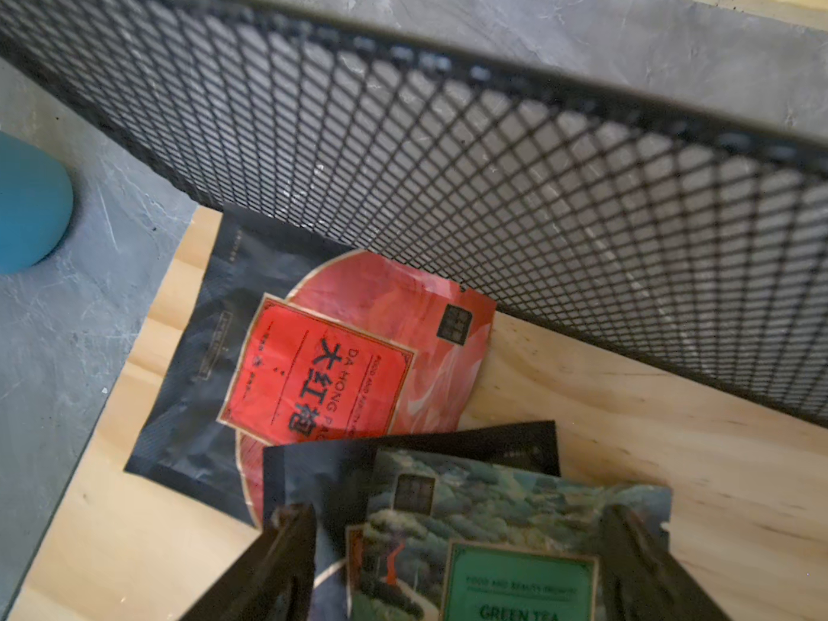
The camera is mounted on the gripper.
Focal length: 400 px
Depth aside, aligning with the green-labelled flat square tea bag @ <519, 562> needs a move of 1.6 centimeters right and 0.7 centimeters down.
